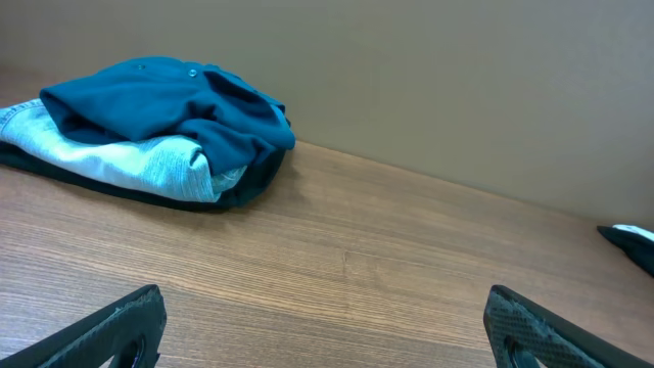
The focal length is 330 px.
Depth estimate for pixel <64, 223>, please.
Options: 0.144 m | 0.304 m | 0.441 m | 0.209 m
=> 0.304 m
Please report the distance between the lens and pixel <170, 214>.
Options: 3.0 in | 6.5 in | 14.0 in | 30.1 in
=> 14.0 in
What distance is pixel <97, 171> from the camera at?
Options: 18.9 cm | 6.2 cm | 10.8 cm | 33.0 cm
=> 33.0 cm
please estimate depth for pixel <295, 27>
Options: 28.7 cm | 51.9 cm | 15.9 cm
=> 51.9 cm
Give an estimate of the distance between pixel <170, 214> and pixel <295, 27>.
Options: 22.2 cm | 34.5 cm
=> 34.5 cm
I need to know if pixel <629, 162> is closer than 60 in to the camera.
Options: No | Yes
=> Yes
